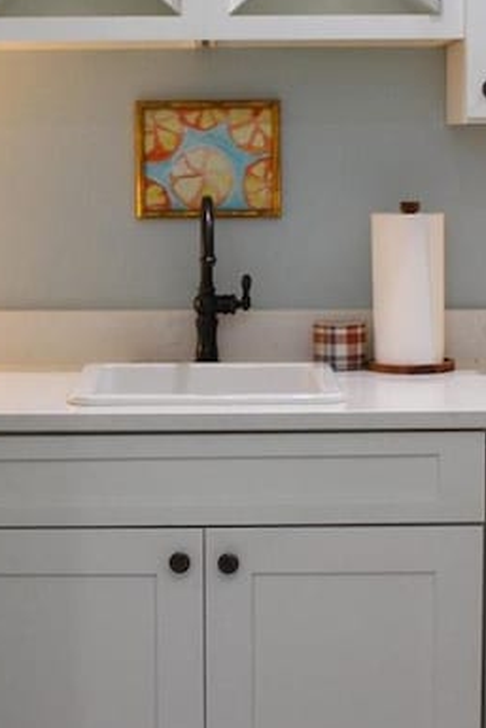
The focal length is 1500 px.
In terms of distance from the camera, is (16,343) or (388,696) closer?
(388,696)

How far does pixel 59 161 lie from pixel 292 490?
89 centimetres

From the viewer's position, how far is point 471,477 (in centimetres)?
239

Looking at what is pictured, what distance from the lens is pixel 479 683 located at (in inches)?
94.9

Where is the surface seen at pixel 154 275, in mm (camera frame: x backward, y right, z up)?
(-2918, -174, 174)

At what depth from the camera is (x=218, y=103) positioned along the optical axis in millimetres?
2867

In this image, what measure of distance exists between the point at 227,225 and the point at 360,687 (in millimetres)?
949

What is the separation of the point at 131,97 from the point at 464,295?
0.75 m

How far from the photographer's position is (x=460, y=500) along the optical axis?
2390 millimetres

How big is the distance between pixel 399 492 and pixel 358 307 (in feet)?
2.09

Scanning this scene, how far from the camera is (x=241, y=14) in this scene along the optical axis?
273 cm

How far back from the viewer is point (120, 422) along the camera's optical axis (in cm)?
236

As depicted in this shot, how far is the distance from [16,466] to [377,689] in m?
0.67

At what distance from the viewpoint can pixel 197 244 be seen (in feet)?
9.59

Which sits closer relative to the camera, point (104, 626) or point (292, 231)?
point (104, 626)

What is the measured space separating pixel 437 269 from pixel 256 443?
0.60m

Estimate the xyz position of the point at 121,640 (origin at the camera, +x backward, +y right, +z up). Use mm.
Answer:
(-2400, -192, -435)

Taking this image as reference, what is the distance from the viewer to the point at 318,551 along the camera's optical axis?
2398 millimetres

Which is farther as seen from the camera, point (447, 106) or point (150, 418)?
point (447, 106)

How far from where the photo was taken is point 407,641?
2.41m

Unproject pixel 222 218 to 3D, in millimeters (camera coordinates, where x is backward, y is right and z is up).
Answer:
(-2905, -41, 284)
